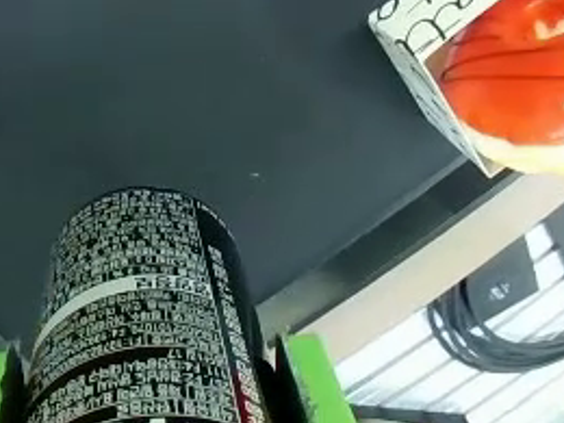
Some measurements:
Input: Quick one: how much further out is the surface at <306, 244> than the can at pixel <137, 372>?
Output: The surface at <306, 244> is farther by 198 millimeters.
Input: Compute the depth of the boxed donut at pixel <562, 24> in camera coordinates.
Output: Close to 225 millimeters.
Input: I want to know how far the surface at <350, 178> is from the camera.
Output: Roughly 310 millimeters.
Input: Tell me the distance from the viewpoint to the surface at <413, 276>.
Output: 339 millimeters from the camera.
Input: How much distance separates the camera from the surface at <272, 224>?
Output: The surface at <272, 224> sits about 311 millimeters away.
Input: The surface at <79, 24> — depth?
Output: It's roughly 258 millimeters from the lens.
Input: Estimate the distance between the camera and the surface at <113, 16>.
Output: Looks like 260 millimeters.
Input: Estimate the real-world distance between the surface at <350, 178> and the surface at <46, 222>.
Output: Around 119 millimeters, point to point.
